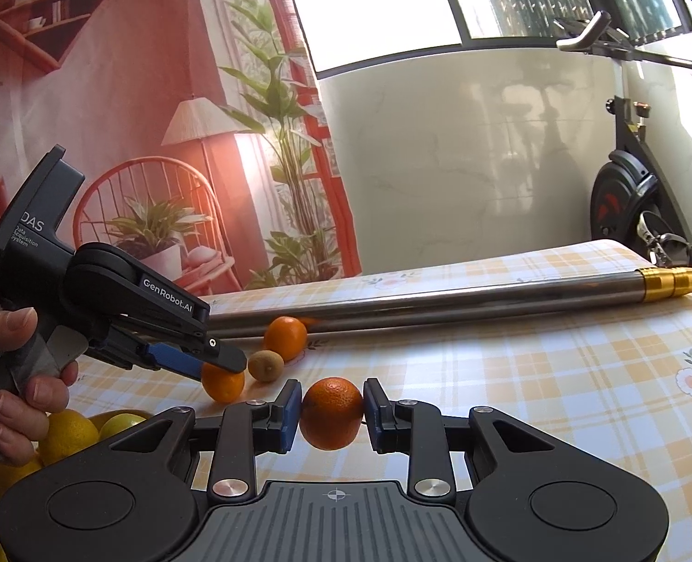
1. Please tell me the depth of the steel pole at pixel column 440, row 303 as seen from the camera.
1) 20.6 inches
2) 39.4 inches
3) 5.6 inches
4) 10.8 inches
4
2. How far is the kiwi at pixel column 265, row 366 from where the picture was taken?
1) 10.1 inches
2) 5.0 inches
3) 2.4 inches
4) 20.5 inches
1
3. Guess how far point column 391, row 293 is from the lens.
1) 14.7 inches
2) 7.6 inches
1
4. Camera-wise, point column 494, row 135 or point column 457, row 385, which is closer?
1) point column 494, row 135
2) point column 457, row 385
2
